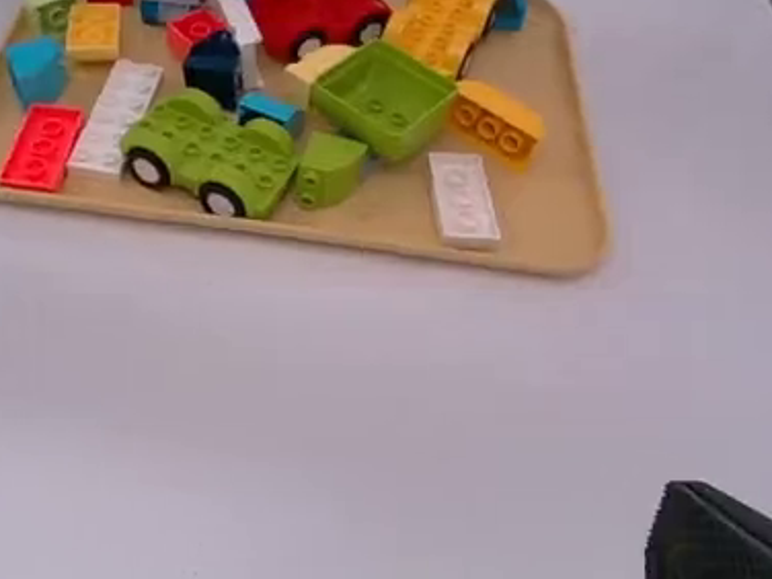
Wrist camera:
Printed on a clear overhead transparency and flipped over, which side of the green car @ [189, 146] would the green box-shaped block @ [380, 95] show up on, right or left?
Left
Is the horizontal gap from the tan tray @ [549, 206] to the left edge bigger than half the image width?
Yes
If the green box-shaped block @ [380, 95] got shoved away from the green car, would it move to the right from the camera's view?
Yes
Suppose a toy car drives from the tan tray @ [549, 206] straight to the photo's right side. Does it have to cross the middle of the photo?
No
